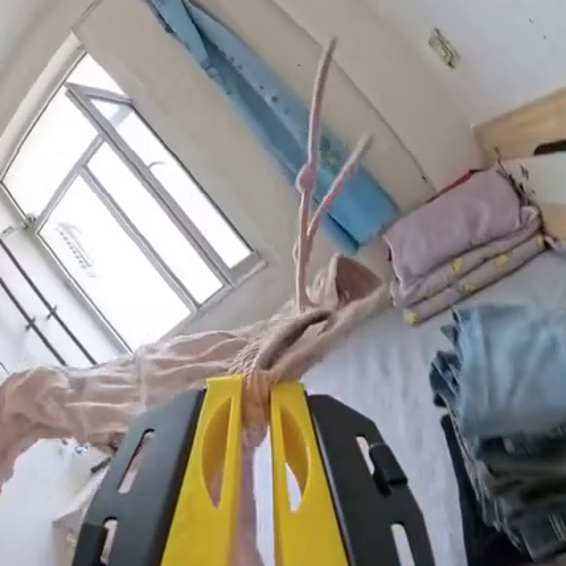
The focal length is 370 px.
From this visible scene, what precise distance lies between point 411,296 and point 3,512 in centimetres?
215.2

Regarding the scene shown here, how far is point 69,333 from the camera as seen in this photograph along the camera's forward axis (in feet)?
7.495

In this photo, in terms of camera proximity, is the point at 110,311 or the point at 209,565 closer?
the point at 209,565

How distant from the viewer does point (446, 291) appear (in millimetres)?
1381

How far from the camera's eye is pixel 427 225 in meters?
1.507

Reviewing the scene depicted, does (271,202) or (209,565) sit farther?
(271,202)

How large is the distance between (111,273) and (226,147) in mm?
1286

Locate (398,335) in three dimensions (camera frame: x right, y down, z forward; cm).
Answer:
(48.3, 20.3, 150.8)

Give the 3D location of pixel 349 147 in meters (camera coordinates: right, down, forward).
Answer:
(0.330, -0.684, 1.834)

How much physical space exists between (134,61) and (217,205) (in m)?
1.028

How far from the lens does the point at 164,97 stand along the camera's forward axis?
1976 mm

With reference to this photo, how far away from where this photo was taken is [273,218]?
203.0cm

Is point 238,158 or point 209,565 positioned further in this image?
point 238,158

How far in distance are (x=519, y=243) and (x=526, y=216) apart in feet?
0.443

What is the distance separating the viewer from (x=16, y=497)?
4.455 ft

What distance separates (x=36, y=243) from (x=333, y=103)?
2304 millimetres

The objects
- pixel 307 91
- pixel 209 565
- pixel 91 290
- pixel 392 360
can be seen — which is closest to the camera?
pixel 209 565

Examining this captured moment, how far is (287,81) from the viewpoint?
179.1 cm

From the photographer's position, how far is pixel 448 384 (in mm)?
577

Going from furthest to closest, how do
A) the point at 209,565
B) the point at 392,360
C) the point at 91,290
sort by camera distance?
the point at 91,290, the point at 392,360, the point at 209,565

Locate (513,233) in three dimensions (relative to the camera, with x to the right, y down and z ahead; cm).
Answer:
(88.1, -23.2, 130.7)

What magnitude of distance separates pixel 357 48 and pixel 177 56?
0.949 meters

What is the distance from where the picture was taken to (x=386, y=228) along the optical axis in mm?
1720
